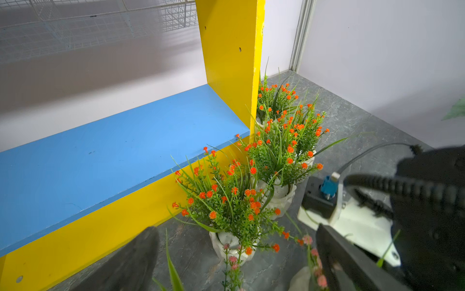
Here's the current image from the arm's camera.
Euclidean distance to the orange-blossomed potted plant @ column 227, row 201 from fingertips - 129mm
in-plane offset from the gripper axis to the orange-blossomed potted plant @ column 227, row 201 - left by 10mm, then down by 78mm
